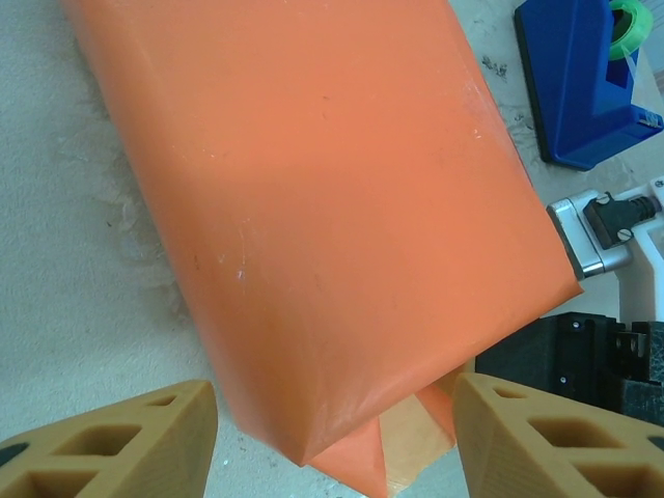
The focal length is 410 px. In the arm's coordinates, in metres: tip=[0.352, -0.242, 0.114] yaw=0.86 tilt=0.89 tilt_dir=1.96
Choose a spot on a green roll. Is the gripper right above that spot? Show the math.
Green roll: pixel (633, 28)
Going straight down, the gripper lands at: (288, 390)
Gap right in the picture ~ 0.266 m
Gap up in the picture ~ 0.254 m
Picture right, in the arm's axes = (cos(yaw), sin(yaw)) = (cos(0.86), sin(0.86)) = (0.652, 0.758)
Picture up, in the arm's axes = (-sin(yaw), cos(yaw)) = (-0.758, 0.652)
Move = gap right * picture right + gap up * picture up = 0.266 * (0.652, 0.758) + 0.254 * (-0.758, 0.652) = (-0.019, 0.367) m
Target = tip + move = (0.352, -0.242) + (-0.019, 0.367) = (0.333, 0.125) m
Distance to move = sqrt((-0.019)**2 + 0.367**2) = 0.367 m
Lined up (within 0.02 m)? 0.367 >= 0.02, so no
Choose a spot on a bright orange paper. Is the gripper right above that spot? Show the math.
Bright orange paper: pixel (358, 233)
Going straight down, the gripper lands at: (288, 390)
Gap right in the picture ~ 0.022 m
Gap up in the picture ~ 0.049 m
Picture right, in the arm's axes = (cos(yaw), sin(yaw)) = (cos(0.86), sin(0.86)) = (0.652, 0.758)
Picture up, in the arm's axes = (-sin(yaw), cos(yaw)) = (-0.758, 0.652)
Move = gap right * picture right + gap up * picture up = 0.022 * (0.652, 0.758) + 0.049 * (-0.758, 0.652) = (-0.023, 0.049) m
Target = tip + move = (0.352, -0.242) + (-0.023, 0.049) = (0.329, -0.193) m
Distance to move = sqrt((-0.023)**2 + 0.049**2) = 0.054 m
Lined up (within 0.02 m)? 0.054 >= 0.02, so no
